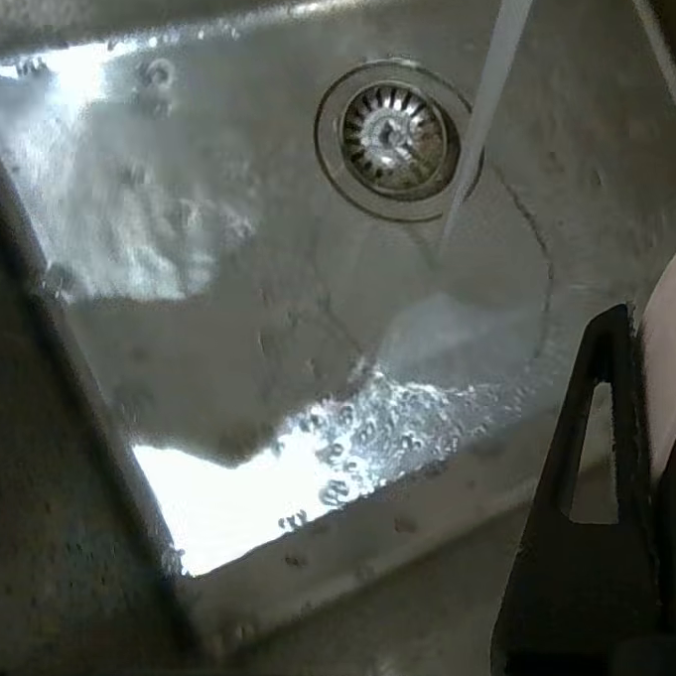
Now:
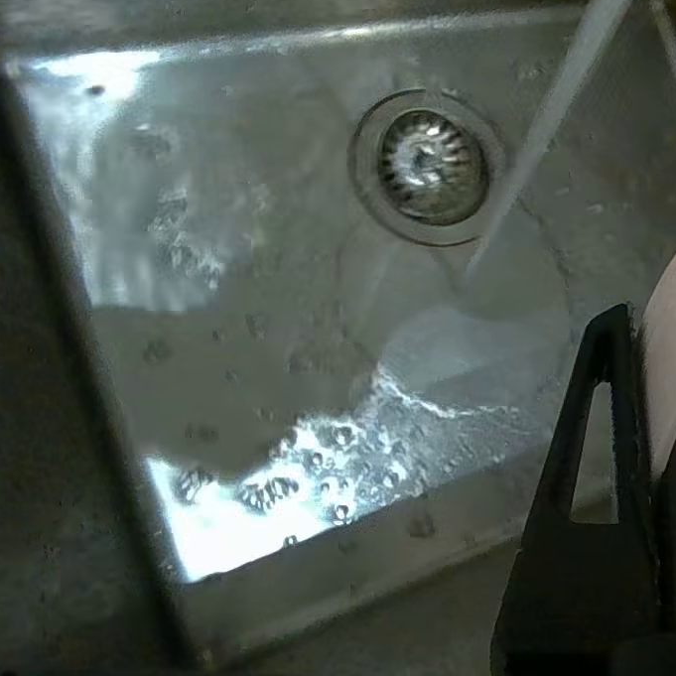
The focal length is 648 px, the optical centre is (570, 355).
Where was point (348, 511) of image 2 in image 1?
[341, 494]
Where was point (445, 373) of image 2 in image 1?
[429, 351]
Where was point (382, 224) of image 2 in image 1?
[353, 203]
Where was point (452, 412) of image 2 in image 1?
[438, 390]
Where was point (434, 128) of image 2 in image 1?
[398, 102]
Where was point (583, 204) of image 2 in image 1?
[556, 169]
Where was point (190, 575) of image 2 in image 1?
[191, 567]
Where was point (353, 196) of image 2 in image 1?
[321, 177]
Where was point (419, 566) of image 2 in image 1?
[417, 542]
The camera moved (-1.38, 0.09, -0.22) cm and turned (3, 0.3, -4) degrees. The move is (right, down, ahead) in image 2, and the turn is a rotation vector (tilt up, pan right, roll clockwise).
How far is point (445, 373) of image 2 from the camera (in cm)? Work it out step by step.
In image 1: (429, 351)
Lens distortion: small
Corrected for the turn = (429, 351) rotated by (-3, -0.3, 4) degrees = (425, 375)
Disparity in x = 425 − 445 = -20 px
Pixels from centre = 425 − 570 = -145 px
Depth = (focal length × move right − pixels from centre × move ahead) / disparity = (648 × (-1.38) − (-145) × (-0.22)) / (-20) = (-894.24 − 31.9) / (-20) = -926.14 / (-20) = 46.3 cm
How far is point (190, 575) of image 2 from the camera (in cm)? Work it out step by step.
In image 1: (191, 567)
Lens distortion: small
Corrected for the turn = (191, 567) rotated by (-3, -0.3, 4) degrees = (164, 578)
Disparity in x = 164 − 190 = -26 px
Pixels from centre = 164 − 570 = -406 px
Depth = (focal length × move right − pixels from centre × move ahead) / disparity = (648 × (-1.38) − (-406) × (-0.22)) / (-26) = (-894.24 − 89.32) / (-26) = -983.56 / (-26) = 37.8 cm
